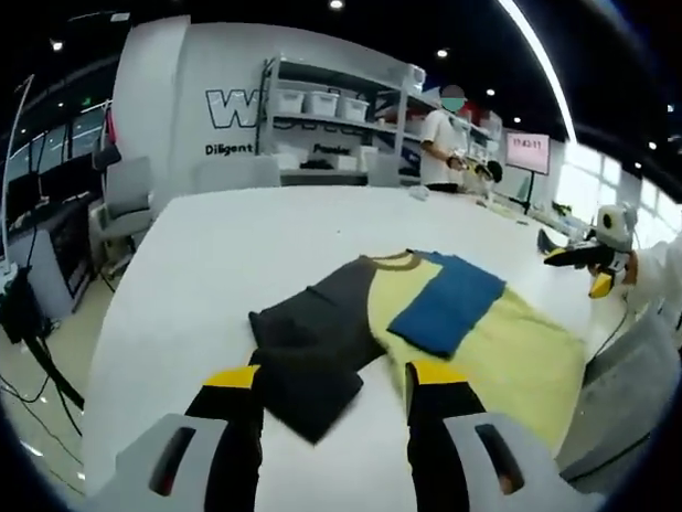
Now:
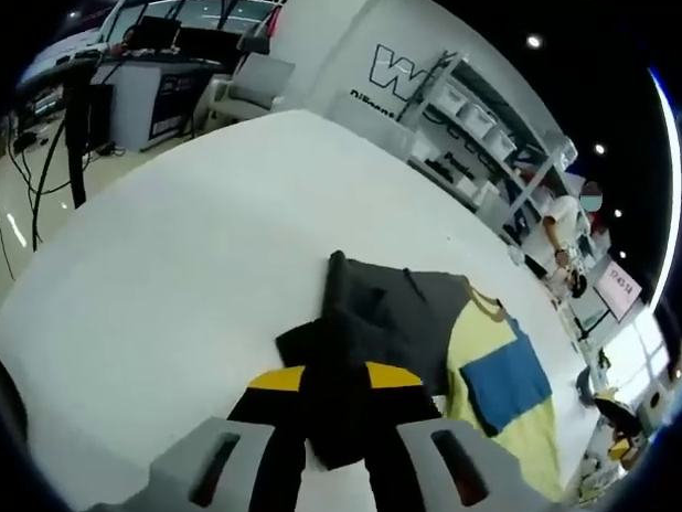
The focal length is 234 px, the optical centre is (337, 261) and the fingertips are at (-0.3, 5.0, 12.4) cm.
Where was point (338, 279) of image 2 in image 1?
[258, 333]
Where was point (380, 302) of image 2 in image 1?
[295, 328]
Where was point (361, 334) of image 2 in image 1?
[287, 368]
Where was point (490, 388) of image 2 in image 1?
[427, 325]
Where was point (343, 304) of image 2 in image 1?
[266, 348]
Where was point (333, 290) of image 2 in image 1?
[259, 342]
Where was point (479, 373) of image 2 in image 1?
[409, 320]
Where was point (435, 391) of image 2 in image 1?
[364, 360]
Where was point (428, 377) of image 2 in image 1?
[354, 356]
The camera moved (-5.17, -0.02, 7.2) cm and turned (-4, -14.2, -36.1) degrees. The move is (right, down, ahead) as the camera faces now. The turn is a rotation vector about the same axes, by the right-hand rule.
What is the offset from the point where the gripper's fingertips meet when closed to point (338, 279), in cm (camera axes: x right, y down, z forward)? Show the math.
In image 1: (258, 333)
Lens distortion: too large to triangulate
Estimated depth ≈ 17.9 cm
Right of the camera = (x - centre x) × depth / focal length = (338 - 337) × 17.9 / 234 = 0.1 cm
Down from the camera = (y - centre y) × depth / focal length = (279 - 261) × 17.9 / 234 = 1.4 cm
From the fingertips = (right, down, depth) - fingertips = (0.1, 1.4, 17.9) - (-0.3, 5.0, 12.4) = (0.4, -3.6, 5.5) cm
If I closed now, would that point be between the fingertips? no
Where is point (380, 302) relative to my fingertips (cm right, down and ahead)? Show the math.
In image 1: (295, 328)
Lens distortion: small
Corrected for the turn = (295, 328) rotated by (4, 14.2, 36.1) degrees = (325, 291)
Shift in x = 325 - 380 = -55 px
Pixels from centre = 325 - 337 = -12 px
Depth = (focal length × move right - pixels from centre × move ahead) / shift = (234 × (-5.17) - (-12) × 7.2) / (-55) = (-1209.78 - (-86.4)) / (-55) = -1123.38 / (-55) = 20.4 cm
Right of the camera = (x - centre x) × depth / focal length = (380 - 337) × 20.4 / 234 = 3.7 cm
Down from the camera = (y - centre y) × depth / focal length = (302 - 261) × 20.4 / 234 = 3.6 cm
From the fingertips = (right, down, depth) - fingertips = (3.7, 3.6, 20.4) - (-0.3, 5.0, 12.4) = (4.0, -1.4, 8.0) cm
If I closed now, would that point be between the fingertips? no
